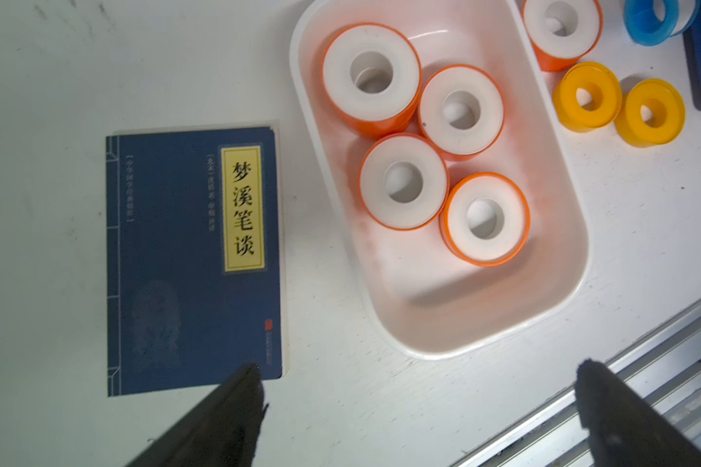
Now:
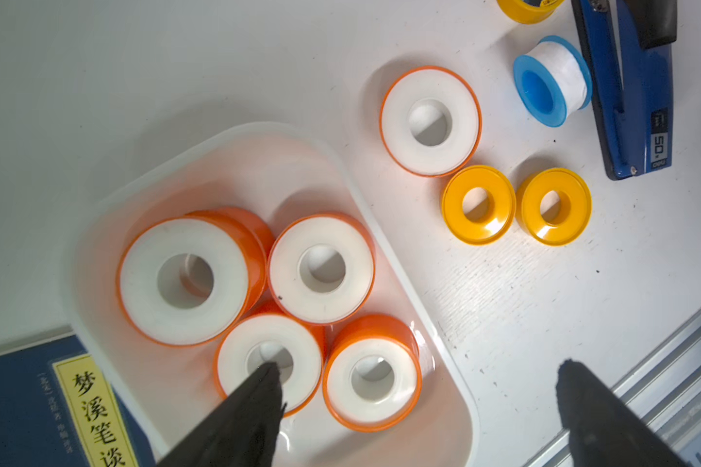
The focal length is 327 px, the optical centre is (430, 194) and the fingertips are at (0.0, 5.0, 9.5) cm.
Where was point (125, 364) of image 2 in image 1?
[316, 120]
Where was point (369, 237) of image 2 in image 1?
[504, 93]
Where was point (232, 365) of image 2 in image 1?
[372, 176]
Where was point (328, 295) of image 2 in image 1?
[463, 131]
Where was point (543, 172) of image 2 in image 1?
[646, 79]
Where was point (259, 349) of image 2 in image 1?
[394, 172]
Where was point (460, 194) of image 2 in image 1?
[573, 87]
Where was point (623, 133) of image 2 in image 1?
out of view
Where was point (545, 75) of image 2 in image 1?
out of view
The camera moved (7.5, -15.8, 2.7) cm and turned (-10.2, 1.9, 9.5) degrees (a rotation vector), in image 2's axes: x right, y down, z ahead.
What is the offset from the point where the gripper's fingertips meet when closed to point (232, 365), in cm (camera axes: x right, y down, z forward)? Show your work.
Same point in image 1: (372, 176)
Lens distortion: small
With the camera's turn undone = (372, 176) rotated by (10.2, -1.9, -9.5) degrees = (352, 128)
Shift in y = 128 - 365 = -237 px
Pixels from centre = 128 - 194 = -66 px
Depth = (focal length * move down - pixels from centre * move ahead) / shift = (327 * (-15.8) - (-66) * 2.7) / (-237) = (-5166.6 - (-178.2)) / (-237) = -4988.4 / (-237) = 21.0 cm
Right of the camera: about -12.7 cm
Down from the camera: about 10.4 cm
Offset = (right, down, depth) - fingertips = (-12.7, 10.4, 21.0) - (0.0, 5.0, 9.5) = (-12.7, 5.4, 11.5) cm
Is that point where the fingertips would close? no
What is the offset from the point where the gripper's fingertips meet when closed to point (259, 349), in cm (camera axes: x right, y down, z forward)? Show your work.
Same point in image 1: (394, 172)
Lens distortion: small
With the camera's turn undone = (394, 172) rotated by (10.2, -1.9, -9.5) degrees = (374, 120)
Shift in y = 120 - 349 = -229 px
Pixels from centre = 120 - 194 = -74 px
Depth = (focal length * move down - pixels from centre * move ahead) / shift = (327 * (-15.8) - (-74) * 2.7) / (-229) = (-5166.6 - (-199.8)) / (-229) = -4966.8 / (-229) = 21.7 cm
Right of the camera: about -11.3 cm
Down from the camera: about 9.6 cm
Offset = (right, down, depth) - fingertips = (-11.3, 9.6, 21.7) - (0.0, 5.0, 9.5) = (-11.3, 4.6, 12.2) cm
Is that point where the fingertips would close? no
